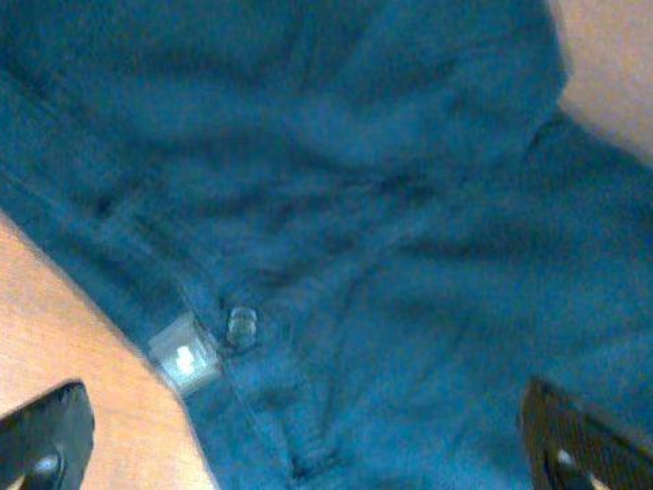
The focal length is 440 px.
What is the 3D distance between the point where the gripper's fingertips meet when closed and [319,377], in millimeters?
206

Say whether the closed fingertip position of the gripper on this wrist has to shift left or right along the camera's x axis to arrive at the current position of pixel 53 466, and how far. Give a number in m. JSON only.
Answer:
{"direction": "left", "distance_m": 0.046}

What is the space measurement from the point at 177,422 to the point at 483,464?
220 mm

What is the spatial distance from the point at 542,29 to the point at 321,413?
1.096 ft

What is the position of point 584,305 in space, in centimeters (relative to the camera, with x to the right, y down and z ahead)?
(20.2, 4.8, 35.3)

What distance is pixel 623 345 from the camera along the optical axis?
361mm

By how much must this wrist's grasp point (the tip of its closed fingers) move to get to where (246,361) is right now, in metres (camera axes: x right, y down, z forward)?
(-0.045, 0.039, 0.178)

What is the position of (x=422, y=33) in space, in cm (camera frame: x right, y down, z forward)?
(6.8, -15.1, 31.6)

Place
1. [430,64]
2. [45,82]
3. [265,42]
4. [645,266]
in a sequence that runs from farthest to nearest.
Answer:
1. [645,266]
2. [430,64]
3. [265,42]
4. [45,82]

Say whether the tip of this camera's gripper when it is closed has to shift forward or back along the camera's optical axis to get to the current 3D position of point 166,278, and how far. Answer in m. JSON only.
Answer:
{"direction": "forward", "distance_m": 0.164}

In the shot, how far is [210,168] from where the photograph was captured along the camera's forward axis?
0.894ft

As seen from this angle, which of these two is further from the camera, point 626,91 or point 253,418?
point 626,91

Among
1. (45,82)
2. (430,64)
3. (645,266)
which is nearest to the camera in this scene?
(45,82)

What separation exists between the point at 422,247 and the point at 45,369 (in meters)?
0.251

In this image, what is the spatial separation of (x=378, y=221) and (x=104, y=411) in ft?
0.688

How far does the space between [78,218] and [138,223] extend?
0.106 feet

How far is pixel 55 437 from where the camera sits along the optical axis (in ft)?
0.260

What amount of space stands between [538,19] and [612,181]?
0.473ft

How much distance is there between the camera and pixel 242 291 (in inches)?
10.87

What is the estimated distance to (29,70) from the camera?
239mm

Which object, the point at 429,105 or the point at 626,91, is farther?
the point at 626,91

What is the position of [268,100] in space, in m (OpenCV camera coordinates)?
(-0.037, -0.092, 0.280)

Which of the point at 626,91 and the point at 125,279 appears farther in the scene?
the point at 626,91

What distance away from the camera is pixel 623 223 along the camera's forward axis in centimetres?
36.8

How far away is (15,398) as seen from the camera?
0.778ft

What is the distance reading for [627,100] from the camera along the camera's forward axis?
1.268 ft

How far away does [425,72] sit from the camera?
0.316 metres
